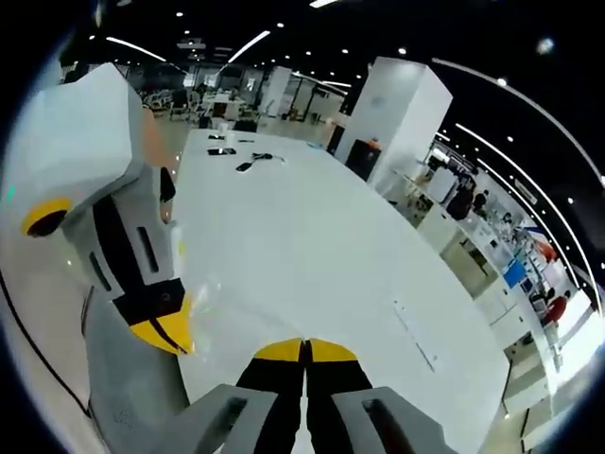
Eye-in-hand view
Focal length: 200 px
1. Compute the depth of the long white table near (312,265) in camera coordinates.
Approx. 22.4 inches
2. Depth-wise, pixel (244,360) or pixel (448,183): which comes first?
Pixel (244,360)
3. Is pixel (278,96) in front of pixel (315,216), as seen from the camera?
No
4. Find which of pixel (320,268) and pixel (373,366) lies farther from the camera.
Pixel (320,268)
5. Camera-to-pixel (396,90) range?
Approx. 80.3 inches
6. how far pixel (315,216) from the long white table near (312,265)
Approx. 10.4 inches
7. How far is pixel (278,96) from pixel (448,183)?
Approx. 214.1 inches
